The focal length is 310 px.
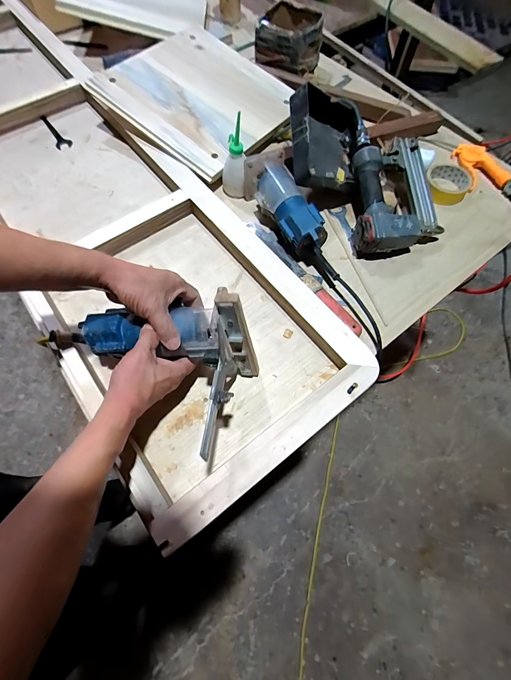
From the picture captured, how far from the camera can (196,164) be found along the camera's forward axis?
0.611m

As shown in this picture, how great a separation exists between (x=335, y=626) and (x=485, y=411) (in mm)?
908

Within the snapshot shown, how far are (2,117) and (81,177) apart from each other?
0.259 metres

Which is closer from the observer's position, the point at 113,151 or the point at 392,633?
the point at 113,151

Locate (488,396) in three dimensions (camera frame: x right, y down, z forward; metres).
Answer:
(0.908, 0.220, 1.211)

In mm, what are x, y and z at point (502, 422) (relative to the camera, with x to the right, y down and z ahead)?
(932, 310, 1170)

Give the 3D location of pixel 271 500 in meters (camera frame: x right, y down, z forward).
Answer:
(0.055, 0.571, 1.100)

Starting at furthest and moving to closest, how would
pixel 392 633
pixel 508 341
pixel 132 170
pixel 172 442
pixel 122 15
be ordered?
pixel 508 341 → pixel 392 633 → pixel 122 15 → pixel 132 170 → pixel 172 442

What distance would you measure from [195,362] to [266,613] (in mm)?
983

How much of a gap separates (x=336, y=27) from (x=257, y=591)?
1780 mm

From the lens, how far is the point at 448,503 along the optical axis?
1062 mm

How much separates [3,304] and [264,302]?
1451 mm

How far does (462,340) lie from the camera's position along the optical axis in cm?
131.4

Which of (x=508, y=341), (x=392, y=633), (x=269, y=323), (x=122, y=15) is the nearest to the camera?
(x=269, y=323)

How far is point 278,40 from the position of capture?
704 millimetres

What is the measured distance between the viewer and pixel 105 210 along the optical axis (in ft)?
2.040

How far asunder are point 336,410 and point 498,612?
1.075 m

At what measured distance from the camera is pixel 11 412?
1.217 meters

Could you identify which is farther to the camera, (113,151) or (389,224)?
(113,151)

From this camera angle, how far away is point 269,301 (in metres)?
0.542

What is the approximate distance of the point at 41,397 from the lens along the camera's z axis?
1240 millimetres

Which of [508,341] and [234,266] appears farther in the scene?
[508,341]

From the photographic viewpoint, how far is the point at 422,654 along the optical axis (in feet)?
2.967
